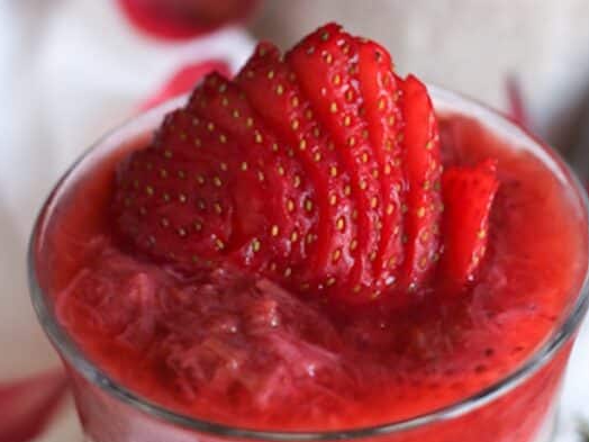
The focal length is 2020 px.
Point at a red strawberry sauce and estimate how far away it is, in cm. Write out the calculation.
Pixel: (327, 341)
Edges: (74, 341), (567, 345)
Span in pixels = √((567 - 74)² + (345 - 341)²) = 493 px
Physical span ≈ 6.5 cm
Depth = focal length · physical span / span in pixels = 2020 · 6.5 / 493 = 26.6 cm
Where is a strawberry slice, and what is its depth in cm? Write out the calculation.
Pixel: (304, 177)
Edges: (120, 165), (494, 183)
Span in pixels = √((494 - 120)² + (183 - 165)²) = 374 px
Physical span ≈ 5.0 cm
Depth = focal length · physical span / span in pixels = 2020 · 5.0 / 374 = 27.0 cm
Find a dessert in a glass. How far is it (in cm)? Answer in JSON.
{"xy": [318, 382], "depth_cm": 25.8}
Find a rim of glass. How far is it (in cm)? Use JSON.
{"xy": [326, 435], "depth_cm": 25.2}
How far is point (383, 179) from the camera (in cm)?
26.6
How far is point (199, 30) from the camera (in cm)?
37.2
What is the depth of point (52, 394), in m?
0.351
